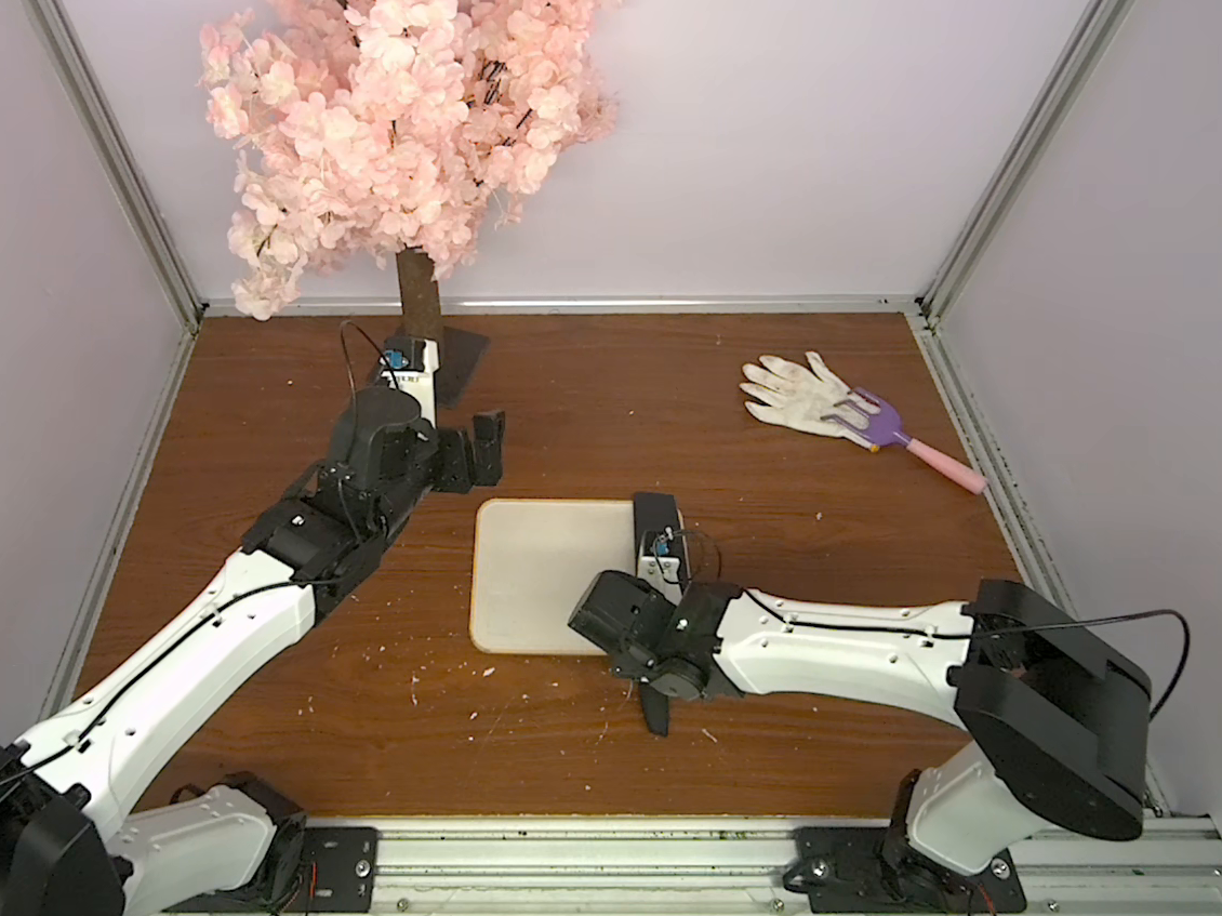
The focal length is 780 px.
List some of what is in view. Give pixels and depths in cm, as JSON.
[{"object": "white work glove", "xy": [781, 390], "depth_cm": 112.3}, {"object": "purple pink toy rake", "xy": [885, 430], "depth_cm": 106.5}, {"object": "pink cherry blossom tree", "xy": [355, 136], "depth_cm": 63.3}]
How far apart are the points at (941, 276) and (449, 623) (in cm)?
91.1
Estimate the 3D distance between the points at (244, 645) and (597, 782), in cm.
46.4
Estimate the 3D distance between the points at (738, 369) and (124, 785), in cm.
92.7
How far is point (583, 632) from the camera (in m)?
0.695
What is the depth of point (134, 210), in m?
1.097
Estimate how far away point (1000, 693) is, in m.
0.437
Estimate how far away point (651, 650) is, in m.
0.658
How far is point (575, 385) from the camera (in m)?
1.156
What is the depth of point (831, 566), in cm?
94.7
